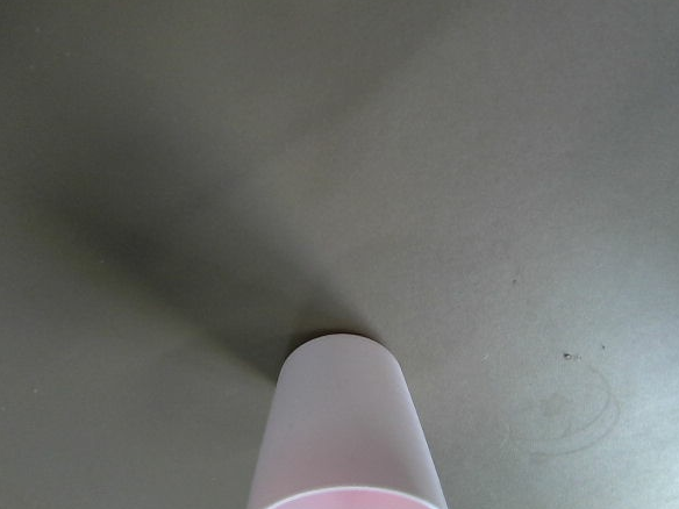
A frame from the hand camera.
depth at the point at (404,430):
19.6 centimeters
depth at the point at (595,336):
25.0 centimeters
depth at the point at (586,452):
29.9 centimeters
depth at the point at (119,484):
30.3 centimeters
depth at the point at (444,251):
22.1 centimeters
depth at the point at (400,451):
18.3 centimeters
